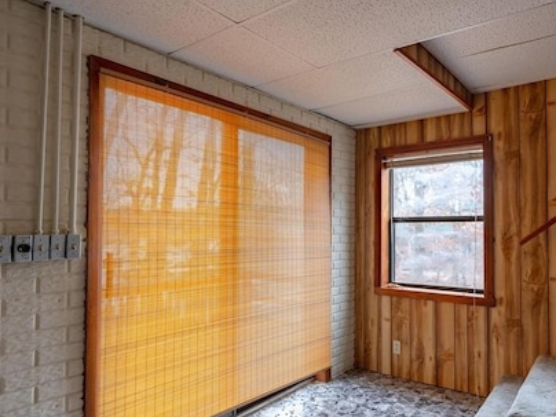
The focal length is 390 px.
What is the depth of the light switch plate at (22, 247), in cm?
162.3
